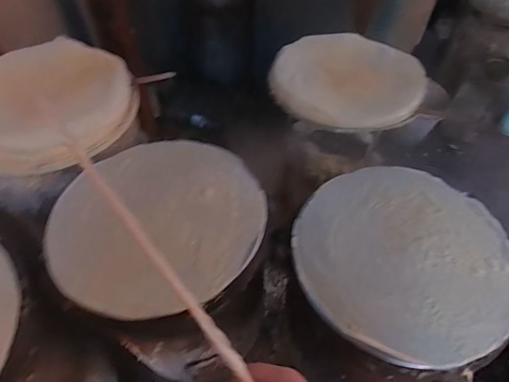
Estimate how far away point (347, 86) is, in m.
0.904
